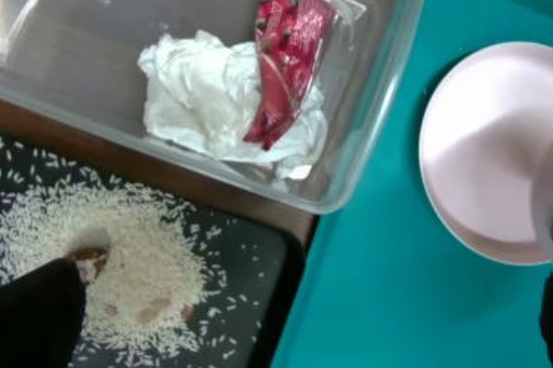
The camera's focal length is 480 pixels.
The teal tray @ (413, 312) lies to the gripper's right.
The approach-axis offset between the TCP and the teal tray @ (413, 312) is 0.215 m.
